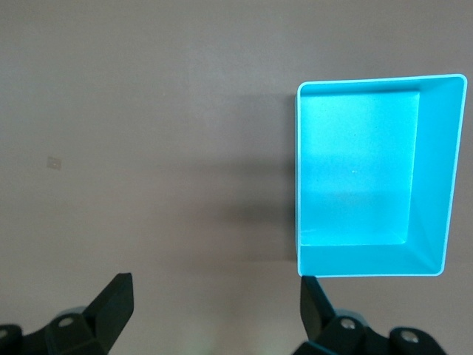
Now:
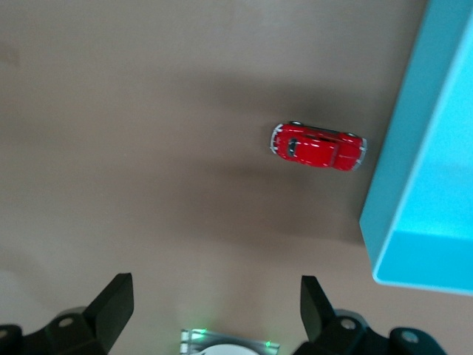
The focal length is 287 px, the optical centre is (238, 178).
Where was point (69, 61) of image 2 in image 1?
[93, 164]
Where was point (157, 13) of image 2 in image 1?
[144, 130]
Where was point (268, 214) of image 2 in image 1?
[234, 247]
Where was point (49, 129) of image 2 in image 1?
[80, 208]
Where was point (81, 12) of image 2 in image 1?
[101, 136]
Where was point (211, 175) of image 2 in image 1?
[189, 224]
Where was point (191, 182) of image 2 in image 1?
[177, 231]
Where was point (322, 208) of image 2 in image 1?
[270, 236]
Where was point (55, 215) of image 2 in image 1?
[82, 273]
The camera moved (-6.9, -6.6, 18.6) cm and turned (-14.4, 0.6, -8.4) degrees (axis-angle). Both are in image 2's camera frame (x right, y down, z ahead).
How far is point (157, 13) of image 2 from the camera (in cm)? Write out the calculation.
Same point in image 1: (144, 130)
Lens distortion: small
With the camera's turn undone = (144, 130) rotated by (14.4, -0.6, 8.4) degrees = (147, 36)
Parallax in y = 36 − 13 = 23 px
Pixels from centre = 36 − 178 = -142 px
Depth = (focal length × move down − pixels from centre × move ahead) / parallax = (287 × (-6.6) − (-142) × 18.6) / 23 = (-1894.2 − (-2641.2)) / 23 = 747 / 23 = 32.5 cm
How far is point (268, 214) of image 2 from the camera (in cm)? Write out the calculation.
Same point in image 1: (234, 247)
Lens distortion: small
With the camera's turn undone = (234, 247) rotated by (14.4, -0.6, 8.4) degrees = (227, 172)
Parallax in y = 172 − 214 = -42 px
Pixels from centre = 172 − 178 = -6 px
Depth = (focal length × move down − pixels from centre × move ahead) / parallax = (287 × (-6.6) − (-6) × 18.6) / (-42) = (-1894.2 − (-111.6)) / (-42) = -1782.6 / (-42) = 42.4 cm
